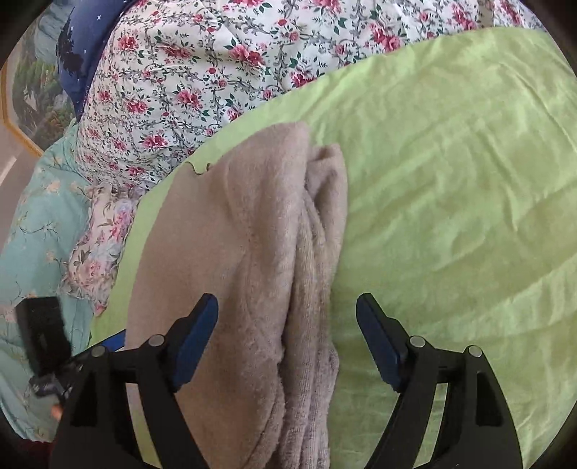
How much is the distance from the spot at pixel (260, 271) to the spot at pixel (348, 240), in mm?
The distance from the spot at pixel (260, 271) to the spot at pixel (348, 240) is 69 mm.
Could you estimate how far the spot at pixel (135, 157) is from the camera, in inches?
The spot at pixel (135, 157) is at a depth of 16.6 in.
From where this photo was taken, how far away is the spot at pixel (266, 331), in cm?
Relative to the camera, the spot at pixel (266, 331) sits at a depth of 10.6 cm.
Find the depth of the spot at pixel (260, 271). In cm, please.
The depth of the spot at pixel (260, 271) is 12.1 cm.
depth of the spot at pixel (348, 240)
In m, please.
Relative to the camera, the spot at pixel (348, 240) sits at a depth of 0.154 m.
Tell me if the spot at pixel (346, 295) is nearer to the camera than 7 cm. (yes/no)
no
